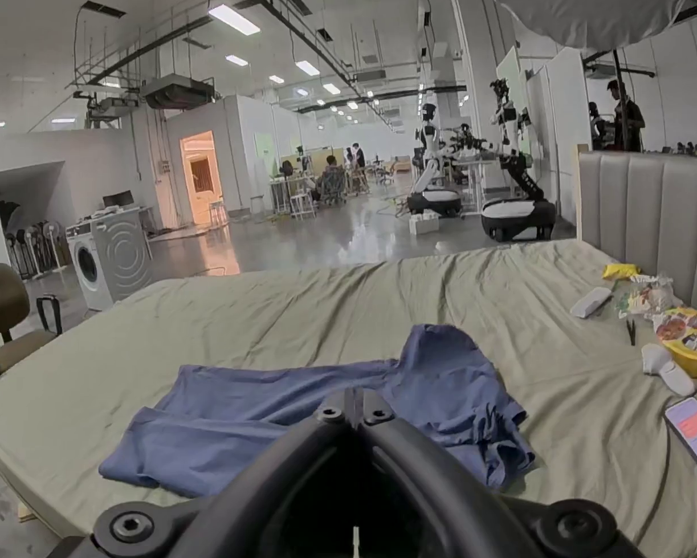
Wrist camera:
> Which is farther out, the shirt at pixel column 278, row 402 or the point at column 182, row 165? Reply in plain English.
The point at column 182, row 165 is farther.
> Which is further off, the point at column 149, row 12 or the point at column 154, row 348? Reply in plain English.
That would be the point at column 149, row 12.
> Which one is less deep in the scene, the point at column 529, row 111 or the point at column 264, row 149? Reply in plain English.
The nearer one is the point at column 529, row 111.
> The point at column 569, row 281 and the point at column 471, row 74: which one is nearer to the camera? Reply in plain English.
The closer one is the point at column 569, row 281.
